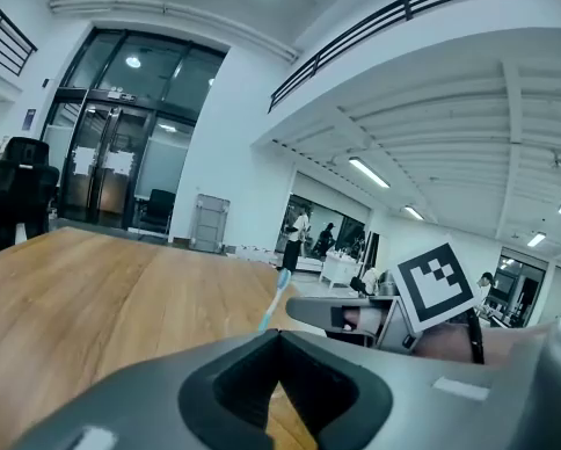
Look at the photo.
- Depth reading at the spot at (x=311, y=270)?
Options: 4.9m | 10.4m
- 4.9m
- Which is closer: the spot at (x=277, y=132), the spot at (x=191, y=123)?
Options: the spot at (x=277, y=132) | the spot at (x=191, y=123)
- the spot at (x=277, y=132)
- At what distance from the camera does the spot at (x=135, y=220) appear?
Options: 3.1m | 2.2m
- 3.1m
- Which one's further back, the spot at (x=384, y=138) or the spot at (x=387, y=329)?
Options: the spot at (x=387, y=329) | the spot at (x=384, y=138)
- the spot at (x=384, y=138)
- How far away from the viewer does the spot at (x=238, y=152) sit?
Options: 3.6m | 1.8m
- 3.6m
- Estimate the true distance between the spot at (x=311, y=270) and the spot at (x=191, y=123).
Options: 10.4m | 4.8m | 1.0m | 2.2m
- 4.8m
